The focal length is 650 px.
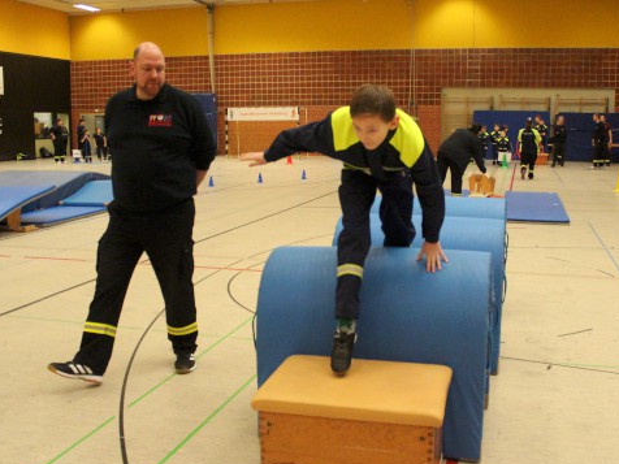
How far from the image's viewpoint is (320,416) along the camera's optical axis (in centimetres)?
243

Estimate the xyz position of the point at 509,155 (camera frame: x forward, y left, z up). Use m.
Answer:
(21.24, -6.63, 2.55)

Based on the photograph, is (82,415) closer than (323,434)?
No

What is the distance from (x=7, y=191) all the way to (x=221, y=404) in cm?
716

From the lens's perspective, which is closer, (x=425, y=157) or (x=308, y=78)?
(x=425, y=157)

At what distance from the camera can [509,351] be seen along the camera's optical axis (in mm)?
4188

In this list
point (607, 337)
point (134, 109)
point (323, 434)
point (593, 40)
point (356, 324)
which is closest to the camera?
point (323, 434)

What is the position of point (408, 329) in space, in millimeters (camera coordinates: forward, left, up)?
(2828, -433, -424)

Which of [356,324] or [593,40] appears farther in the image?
[593,40]

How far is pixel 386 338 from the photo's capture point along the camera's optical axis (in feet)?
9.46

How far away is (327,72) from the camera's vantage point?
25.6 meters

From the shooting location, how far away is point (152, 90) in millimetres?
3629

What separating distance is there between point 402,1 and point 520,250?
19.2m

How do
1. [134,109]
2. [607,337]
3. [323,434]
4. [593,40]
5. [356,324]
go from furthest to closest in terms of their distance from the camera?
[593,40] → [607,337] → [134,109] → [356,324] → [323,434]

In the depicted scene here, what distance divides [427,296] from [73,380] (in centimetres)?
224

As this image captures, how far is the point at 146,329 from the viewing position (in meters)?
4.79

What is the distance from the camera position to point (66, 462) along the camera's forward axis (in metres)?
2.96

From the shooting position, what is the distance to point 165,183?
3668 mm

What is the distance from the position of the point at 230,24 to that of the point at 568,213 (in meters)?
19.5

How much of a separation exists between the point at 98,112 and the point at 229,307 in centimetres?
2524

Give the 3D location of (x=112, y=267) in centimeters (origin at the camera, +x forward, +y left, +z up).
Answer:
(371, 109, -19)

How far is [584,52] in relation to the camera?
22746 millimetres

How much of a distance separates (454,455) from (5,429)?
2.15 metres
